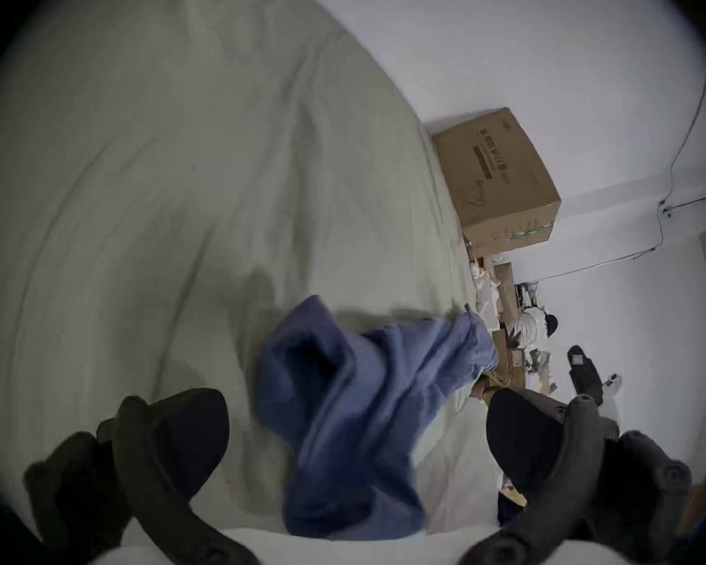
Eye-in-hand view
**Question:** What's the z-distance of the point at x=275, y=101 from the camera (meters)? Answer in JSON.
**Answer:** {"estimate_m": 0.169}

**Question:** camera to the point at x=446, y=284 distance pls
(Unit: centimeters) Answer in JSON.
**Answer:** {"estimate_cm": 48.4}

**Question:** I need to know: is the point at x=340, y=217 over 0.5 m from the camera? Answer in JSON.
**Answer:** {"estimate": false}

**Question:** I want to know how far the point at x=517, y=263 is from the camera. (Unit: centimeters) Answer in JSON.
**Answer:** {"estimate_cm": 253.3}

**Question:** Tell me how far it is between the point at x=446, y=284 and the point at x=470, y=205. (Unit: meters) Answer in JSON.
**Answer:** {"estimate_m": 0.655}

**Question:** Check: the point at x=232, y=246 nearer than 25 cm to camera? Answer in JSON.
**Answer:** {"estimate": true}

